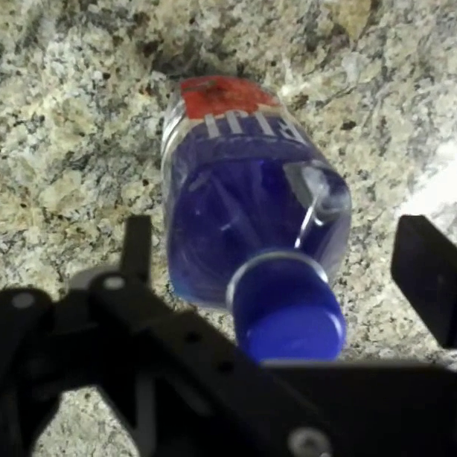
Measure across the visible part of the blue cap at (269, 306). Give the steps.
Actual span ≈ 3.1 cm
Endpoints: (231, 307), (339, 305)
Span in pixels = sqrt((339 - 231)^2 + (307 - 305)^2) = 108 px
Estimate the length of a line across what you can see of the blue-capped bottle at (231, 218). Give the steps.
Actual span ≈ 6.3 cm
Endpoints: (165, 218), (350, 218)
Span in pixels = 350 - 165 = 185 px
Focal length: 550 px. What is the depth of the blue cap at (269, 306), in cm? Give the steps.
Depth = focal length * actual span / span in pixels = 550 * 3.1 / 108 = 15.8 cm
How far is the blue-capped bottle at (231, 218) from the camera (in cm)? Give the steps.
Depth = focal length * actual span / span in pixels = 550 * 6.3 / 185 = 18.7 cm
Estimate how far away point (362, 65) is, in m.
0.299
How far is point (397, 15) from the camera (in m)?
0.289
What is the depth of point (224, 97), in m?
0.243
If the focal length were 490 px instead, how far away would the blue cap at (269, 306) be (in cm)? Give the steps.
Depth = focal length * actual span / span in pixels = 490 * 3.1 / 108 = 14.1 cm
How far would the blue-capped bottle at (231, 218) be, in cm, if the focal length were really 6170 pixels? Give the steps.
Depth = focal length * actual span / span in pixels = 6170 * 6.3 / 185 = 210.1 cm
